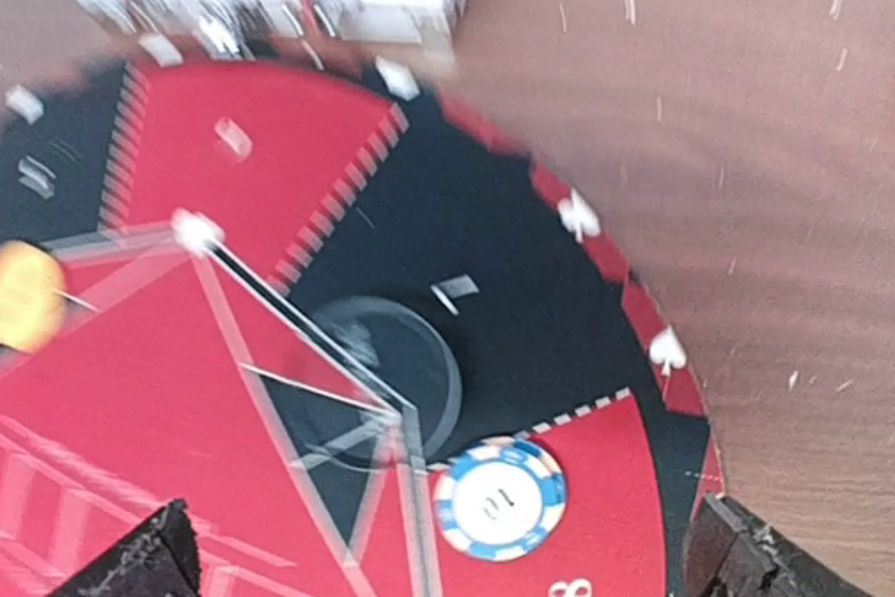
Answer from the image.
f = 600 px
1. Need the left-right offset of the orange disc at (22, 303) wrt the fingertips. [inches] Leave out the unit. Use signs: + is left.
+8
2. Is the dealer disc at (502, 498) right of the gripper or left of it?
right
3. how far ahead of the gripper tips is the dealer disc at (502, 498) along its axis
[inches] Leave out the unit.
3
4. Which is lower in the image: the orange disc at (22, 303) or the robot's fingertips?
The robot's fingertips.
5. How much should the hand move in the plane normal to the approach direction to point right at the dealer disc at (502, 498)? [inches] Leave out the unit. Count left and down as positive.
-1, +3
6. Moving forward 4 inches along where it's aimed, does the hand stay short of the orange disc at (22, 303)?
Yes.
